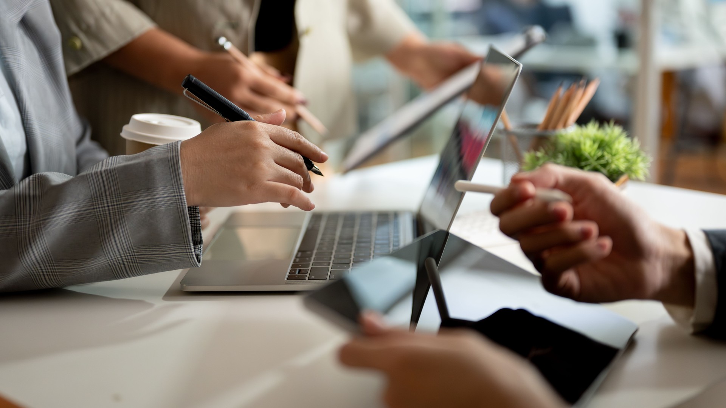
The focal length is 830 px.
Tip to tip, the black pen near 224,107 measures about 13.1 centimeters.
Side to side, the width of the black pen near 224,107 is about 1.4 centimeters.
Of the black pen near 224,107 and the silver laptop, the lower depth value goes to the black pen.
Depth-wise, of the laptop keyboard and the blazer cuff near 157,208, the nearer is the blazer cuff.
